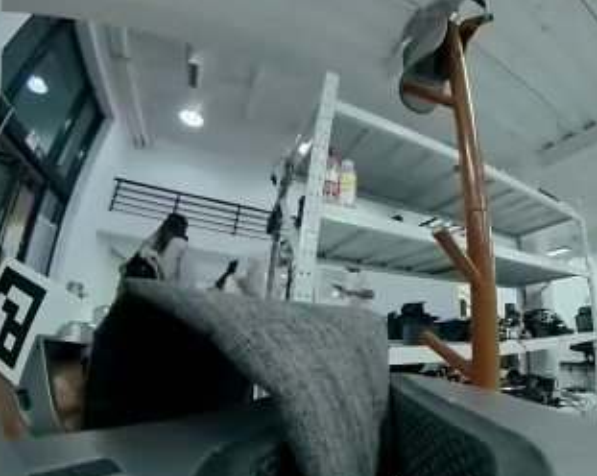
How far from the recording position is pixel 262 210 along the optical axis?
679.9cm

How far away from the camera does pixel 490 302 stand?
0.878ft

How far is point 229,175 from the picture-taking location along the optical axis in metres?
6.739

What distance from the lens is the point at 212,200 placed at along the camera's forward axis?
21.725 feet

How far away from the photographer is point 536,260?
1138 millimetres

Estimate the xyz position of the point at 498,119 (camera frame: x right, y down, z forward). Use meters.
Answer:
(1.746, -1.088, 2.066)

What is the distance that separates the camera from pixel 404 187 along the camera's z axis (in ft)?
4.898

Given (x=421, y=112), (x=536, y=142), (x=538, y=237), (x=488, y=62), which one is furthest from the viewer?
(x=536, y=142)

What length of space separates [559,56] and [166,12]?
272.0cm

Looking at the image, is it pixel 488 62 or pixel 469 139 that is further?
pixel 488 62

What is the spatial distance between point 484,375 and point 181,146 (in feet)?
24.430

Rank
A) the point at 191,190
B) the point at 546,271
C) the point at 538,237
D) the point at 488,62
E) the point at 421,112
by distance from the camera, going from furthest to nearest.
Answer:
the point at 191,190 → the point at 538,237 → the point at 488,62 → the point at 546,271 → the point at 421,112

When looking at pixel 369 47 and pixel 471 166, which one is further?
pixel 369 47

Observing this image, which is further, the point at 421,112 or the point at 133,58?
the point at 133,58

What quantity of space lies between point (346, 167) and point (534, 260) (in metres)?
1.087

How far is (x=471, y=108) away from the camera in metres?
0.350

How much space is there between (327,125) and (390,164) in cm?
49.2

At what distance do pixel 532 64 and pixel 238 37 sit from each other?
209.6cm

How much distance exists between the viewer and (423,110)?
1.448 ft

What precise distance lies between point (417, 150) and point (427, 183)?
328 mm

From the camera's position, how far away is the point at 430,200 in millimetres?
1597

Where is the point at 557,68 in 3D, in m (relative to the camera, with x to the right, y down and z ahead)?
(1.828, -1.290, 1.372)

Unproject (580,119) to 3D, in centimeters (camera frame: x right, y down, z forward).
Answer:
(250.4, -111.0, 170.9)
